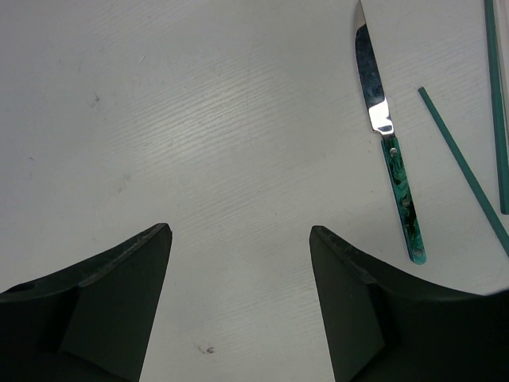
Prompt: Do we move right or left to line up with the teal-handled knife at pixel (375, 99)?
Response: right

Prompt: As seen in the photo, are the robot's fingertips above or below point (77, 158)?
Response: below

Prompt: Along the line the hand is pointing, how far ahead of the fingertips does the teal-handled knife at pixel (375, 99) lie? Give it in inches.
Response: 6.2

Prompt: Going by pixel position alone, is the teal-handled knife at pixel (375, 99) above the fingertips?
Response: yes

